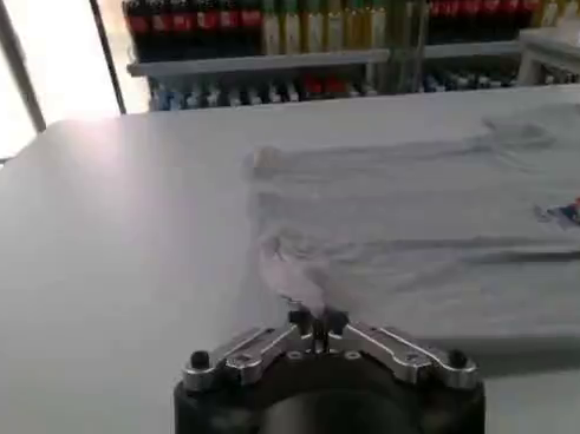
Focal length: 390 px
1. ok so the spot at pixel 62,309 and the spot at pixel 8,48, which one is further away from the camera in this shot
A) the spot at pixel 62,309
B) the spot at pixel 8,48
B
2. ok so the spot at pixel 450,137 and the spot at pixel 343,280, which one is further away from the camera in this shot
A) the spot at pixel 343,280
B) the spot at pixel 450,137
B
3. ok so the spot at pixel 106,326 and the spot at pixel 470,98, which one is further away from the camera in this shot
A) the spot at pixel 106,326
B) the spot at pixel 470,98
B
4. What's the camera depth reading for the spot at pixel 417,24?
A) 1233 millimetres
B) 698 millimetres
A
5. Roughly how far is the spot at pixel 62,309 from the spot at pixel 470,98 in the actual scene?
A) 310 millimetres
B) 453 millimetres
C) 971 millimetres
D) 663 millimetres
D
